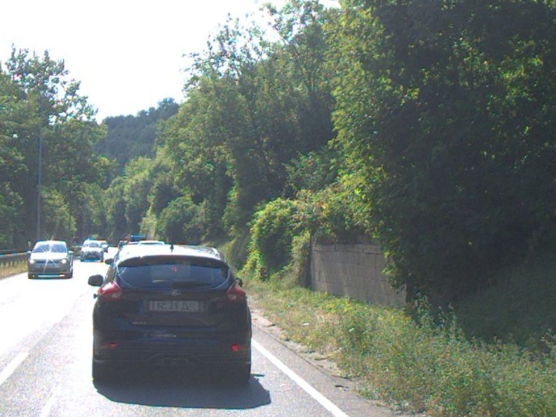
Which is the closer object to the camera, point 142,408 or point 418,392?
point 142,408

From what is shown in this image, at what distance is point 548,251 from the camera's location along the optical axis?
17.6m

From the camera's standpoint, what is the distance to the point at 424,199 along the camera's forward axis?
18.3 meters

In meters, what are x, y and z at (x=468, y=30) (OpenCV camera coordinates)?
(2.76, -2.47, 16.89)

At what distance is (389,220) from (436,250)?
251 cm

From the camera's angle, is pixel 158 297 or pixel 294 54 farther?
pixel 294 54

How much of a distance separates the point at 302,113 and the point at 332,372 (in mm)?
42680

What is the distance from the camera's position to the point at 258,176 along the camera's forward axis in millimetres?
55142

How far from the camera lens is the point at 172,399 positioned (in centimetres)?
1097

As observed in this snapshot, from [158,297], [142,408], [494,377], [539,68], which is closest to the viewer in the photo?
[494,377]

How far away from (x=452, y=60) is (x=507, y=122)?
1584 mm

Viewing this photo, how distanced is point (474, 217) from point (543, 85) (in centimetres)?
231

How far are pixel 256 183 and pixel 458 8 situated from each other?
3794 cm

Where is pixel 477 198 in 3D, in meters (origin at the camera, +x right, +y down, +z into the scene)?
(3.07, -0.14, 17.90)

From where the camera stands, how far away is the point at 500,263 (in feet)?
60.0

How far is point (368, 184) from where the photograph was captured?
66.4 ft

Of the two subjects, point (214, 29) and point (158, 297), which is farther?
point (214, 29)

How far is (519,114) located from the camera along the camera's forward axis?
18.0 metres

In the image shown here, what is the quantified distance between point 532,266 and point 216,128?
133 ft

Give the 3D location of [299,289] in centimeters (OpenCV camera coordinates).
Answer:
(61, 219, 3258)

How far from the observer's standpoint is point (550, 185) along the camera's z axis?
1676cm

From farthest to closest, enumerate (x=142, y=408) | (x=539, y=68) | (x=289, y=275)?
1. (x=289, y=275)
2. (x=539, y=68)
3. (x=142, y=408)

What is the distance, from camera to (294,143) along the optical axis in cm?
5562
